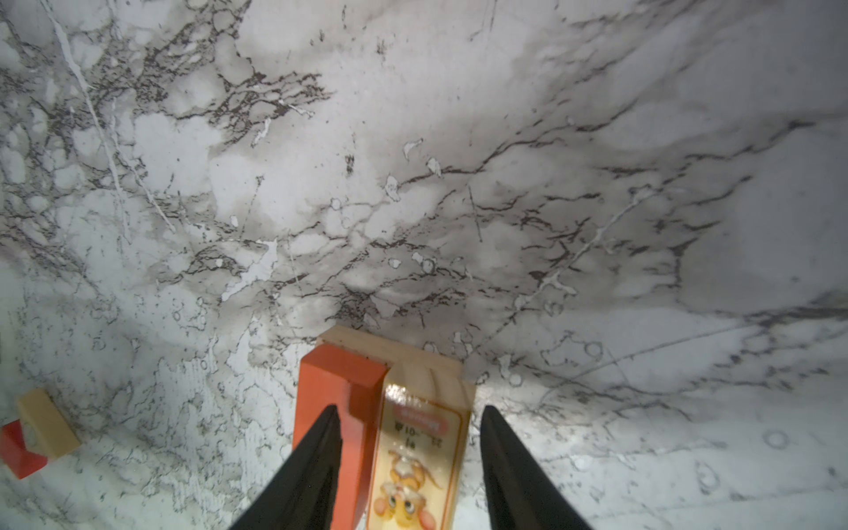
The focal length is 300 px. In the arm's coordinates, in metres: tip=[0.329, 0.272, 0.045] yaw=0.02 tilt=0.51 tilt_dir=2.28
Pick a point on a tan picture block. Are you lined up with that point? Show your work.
Tan picture block: at (422, 458)
Where the gripper would land: (409, 422)
Gap right in the image ≈ 0.004 m
Gap up in the image ≈ -0.011 m
Image right, in the arm's axes = (cos(yaw), sin(yaw)) = (cos(0.02), sin(0.02)) = (1.000, 0.020)
Image up, in the arm's axes = (-sin(yaw), cos(yaw)) = (-0.020, 1.000)
Move = gap right × image right + gap up × image up = 0.004 × (1.000, 0.020) + (-0.011) × (-0.020, 1.000) = (0.004, -0.011) m
Goal = tip + move = (0.329, 0.272) + (0.004, -0.011) = (0.333, 0.261) m
Distance to move = √(0.004² + (-0.011)²) = 0.012 m
Lined up (within 0.02 m)? 0.012 < 0.02, so yes
